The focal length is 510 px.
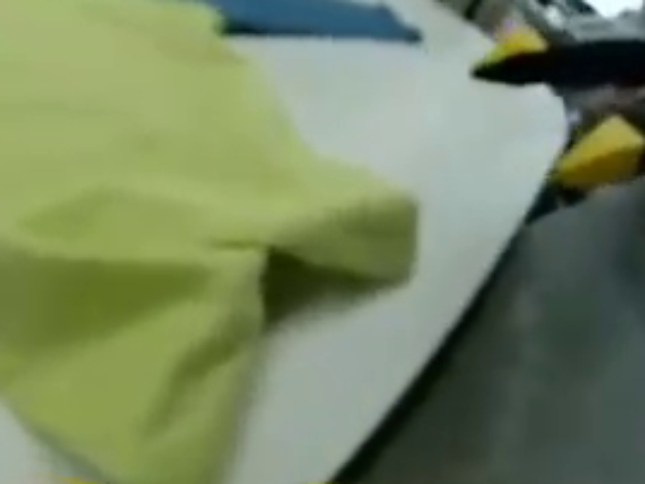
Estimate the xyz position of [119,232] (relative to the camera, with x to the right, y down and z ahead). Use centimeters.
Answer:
(-7.3, -0.4, 17.6)

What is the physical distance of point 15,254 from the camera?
0.140 meters

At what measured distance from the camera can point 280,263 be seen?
23.4 cm

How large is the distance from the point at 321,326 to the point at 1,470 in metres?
0.143

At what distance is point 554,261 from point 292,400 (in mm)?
232

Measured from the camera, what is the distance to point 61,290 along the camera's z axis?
0.144 m

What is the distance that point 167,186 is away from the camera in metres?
0.208

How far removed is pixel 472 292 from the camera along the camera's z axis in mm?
296

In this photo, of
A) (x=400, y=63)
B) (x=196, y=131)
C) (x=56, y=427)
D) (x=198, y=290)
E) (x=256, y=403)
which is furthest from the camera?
(x=400, y=63)

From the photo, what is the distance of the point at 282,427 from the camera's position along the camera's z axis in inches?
7.19

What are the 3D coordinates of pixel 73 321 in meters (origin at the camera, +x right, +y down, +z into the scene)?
(-0.077, 0.025, 0.145)

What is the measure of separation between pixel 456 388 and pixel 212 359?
6.11 inches

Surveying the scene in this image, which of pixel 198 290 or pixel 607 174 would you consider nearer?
pixel 198 290

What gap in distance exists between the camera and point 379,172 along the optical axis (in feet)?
1.091

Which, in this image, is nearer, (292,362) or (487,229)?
(292,362)

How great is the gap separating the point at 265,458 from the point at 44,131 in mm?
178

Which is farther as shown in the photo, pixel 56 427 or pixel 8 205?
pixel 8 205

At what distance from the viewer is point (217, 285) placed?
6.39 inches

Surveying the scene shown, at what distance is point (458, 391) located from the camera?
0.845 feet

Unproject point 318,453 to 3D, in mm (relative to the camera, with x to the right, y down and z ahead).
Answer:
(1, 79, 183)

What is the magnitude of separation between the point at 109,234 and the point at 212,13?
25.2 cm

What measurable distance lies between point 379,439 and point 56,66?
26.2 cm

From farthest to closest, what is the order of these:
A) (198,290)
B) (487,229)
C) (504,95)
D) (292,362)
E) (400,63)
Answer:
(504,95)
(400,63)
(487,229)
(292,362)
(198,290)
